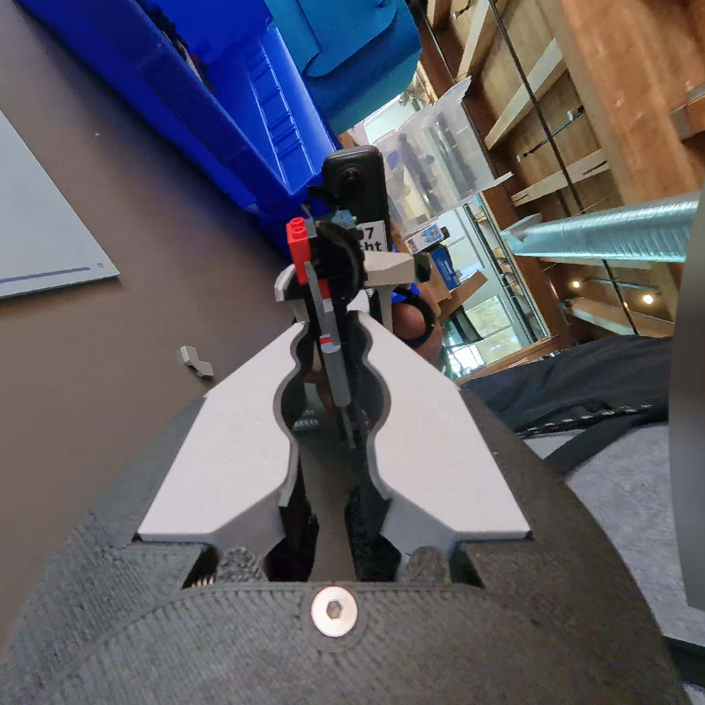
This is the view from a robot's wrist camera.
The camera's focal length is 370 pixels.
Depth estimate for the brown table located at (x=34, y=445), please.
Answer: Looks like 10.5 cm.
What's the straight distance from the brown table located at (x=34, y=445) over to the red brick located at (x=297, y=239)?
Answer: My estimate is 10.2 cm.
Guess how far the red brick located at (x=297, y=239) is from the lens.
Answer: It's about 12.4 cm away.
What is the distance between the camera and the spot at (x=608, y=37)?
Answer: 307.0 cm, roughly.
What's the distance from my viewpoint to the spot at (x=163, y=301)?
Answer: I'd say 18.9 cm.
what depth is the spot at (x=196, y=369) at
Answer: About 18.4 cm from the camera.
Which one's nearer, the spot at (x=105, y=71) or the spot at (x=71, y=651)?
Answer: That would be the spot at (x=71, y=651).
